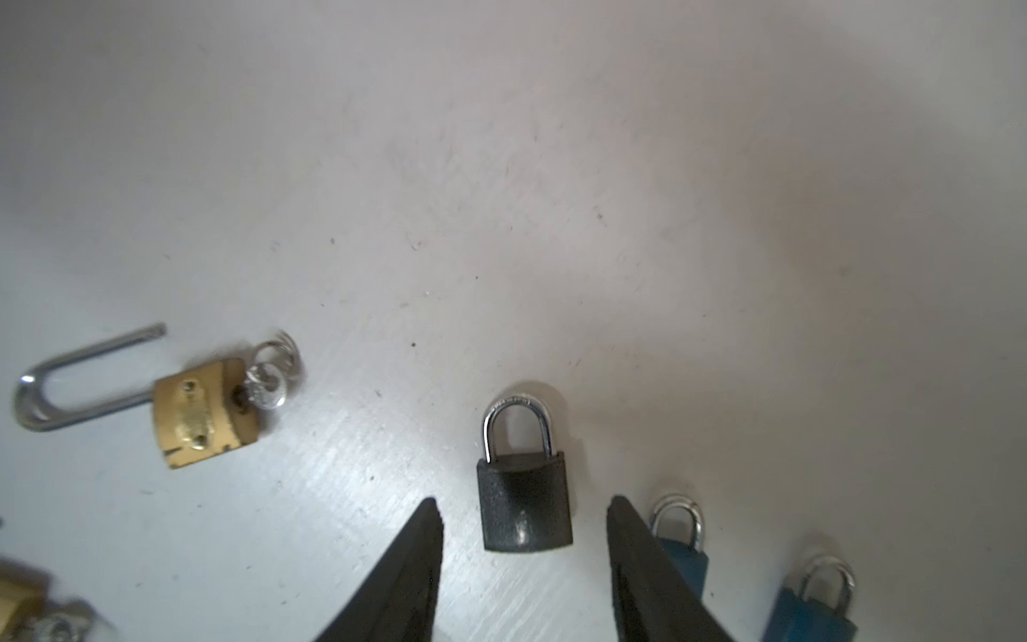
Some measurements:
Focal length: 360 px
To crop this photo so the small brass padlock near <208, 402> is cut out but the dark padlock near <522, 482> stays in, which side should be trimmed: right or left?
Left

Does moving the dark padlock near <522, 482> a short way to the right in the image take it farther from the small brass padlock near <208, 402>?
Yes

